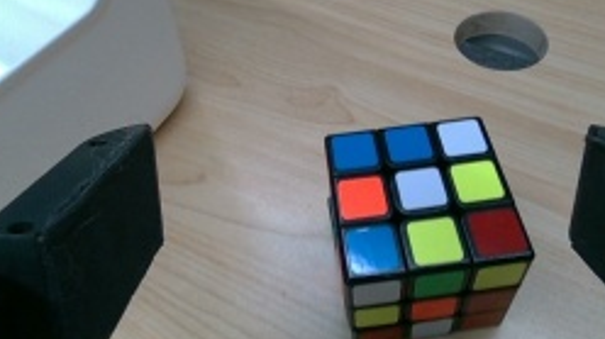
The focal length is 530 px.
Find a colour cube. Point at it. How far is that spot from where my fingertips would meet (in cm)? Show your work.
Where the fingertips would meet: pixel (365, 167), depth ≈ 11.2 cm
Colour cube: pixel (425, 230), depth ≈ 15.8 cm
Ahead = object depth − fingertip depth = 15.8 − 11.2 = 4.6 cm
Right of the fingertips ≈ 2.2 cm
Down from the fingertips ≈ 2.2 cm
Total distance = √(ahead² + right² + down²) = √(4.6² + 2.2² + 2.2²) = 5.6 cm
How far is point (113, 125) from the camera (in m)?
0.225
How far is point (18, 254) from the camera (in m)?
0.062
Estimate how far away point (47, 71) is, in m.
0.184
